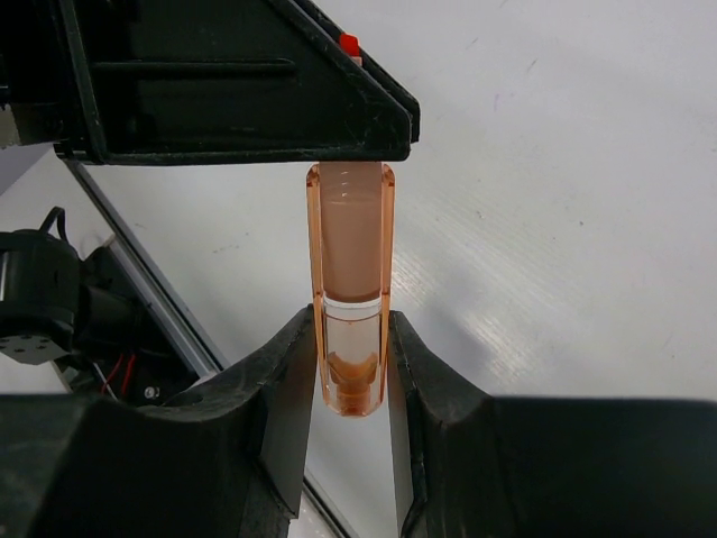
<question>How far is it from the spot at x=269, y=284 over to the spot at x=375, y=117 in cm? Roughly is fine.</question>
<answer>30 centimetres</answer>
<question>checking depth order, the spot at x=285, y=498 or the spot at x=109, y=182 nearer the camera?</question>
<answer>the spot at x=285, y=498</answer>
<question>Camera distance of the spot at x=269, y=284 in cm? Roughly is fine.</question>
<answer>40 centimetres</answer>
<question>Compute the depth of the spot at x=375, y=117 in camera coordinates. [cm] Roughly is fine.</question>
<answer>12 centimetres</answer>
